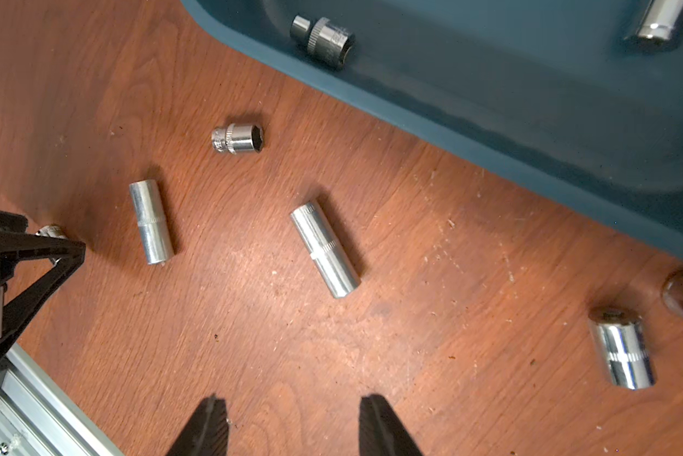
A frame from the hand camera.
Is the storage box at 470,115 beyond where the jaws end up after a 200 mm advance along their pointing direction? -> no
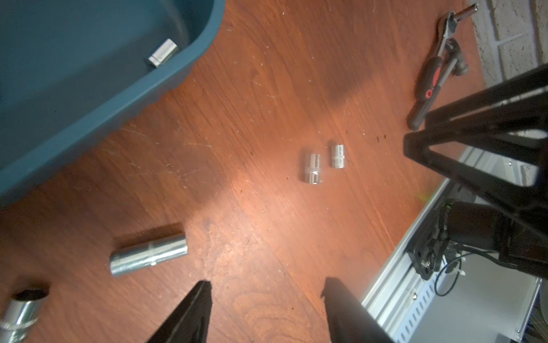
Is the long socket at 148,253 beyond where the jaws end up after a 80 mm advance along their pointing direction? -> no
